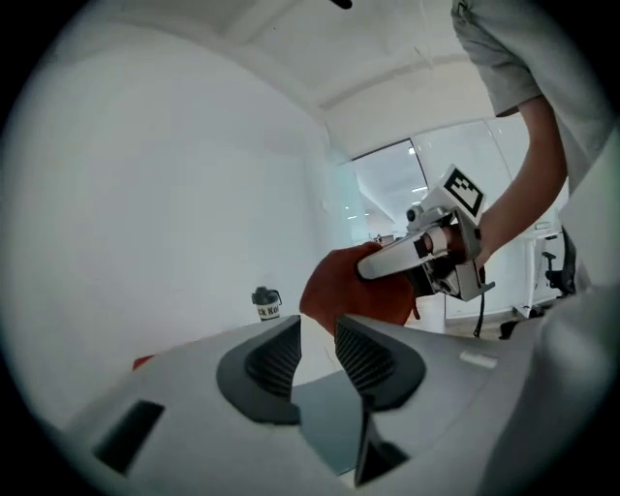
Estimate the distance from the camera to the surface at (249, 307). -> ~0.61m.
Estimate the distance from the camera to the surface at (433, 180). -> ~1.49m.
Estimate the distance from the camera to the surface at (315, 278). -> ~0.17m.
